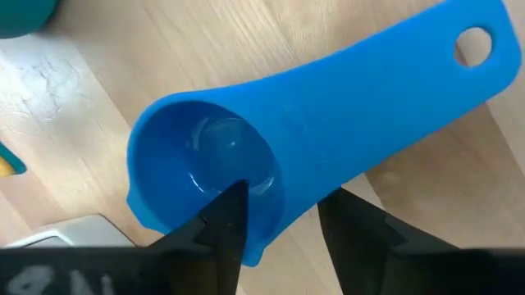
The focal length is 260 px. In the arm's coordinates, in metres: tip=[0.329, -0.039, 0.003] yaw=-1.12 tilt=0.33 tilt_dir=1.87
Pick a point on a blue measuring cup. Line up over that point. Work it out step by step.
Blue measuring cup: at (245, 156)
Going straight down, the gripper lands at: (294, 175)
Error right in the picture ≈ -0.022 m
Error up in the picture ≈ 0.009 m
Picture right, in the arm's axes = (cos(yaw), sin(yaw)) = (cos(-1.12), sin(-1.12)) = (0.436, -0.900)
Picture up, in the arm's axes = (-sin(yaw), cos(yaw)) = (0.900, 0.436)
Move = error right · picture right + error up · picture up = -0.022 · (0.436, -0.900) + 0.009 · (0.900, 0.436) = (-0.001, 0.024) m
New position = tip + move = (0.329, -0.039) + (-0.001, 0.024) = (0.328, -0.015) m
Length of the move = √((-0.001)² + 0.024²) = 0.024 m
Lined up already (within 0.02 m)? 0.024 ≥ 0.02, so no
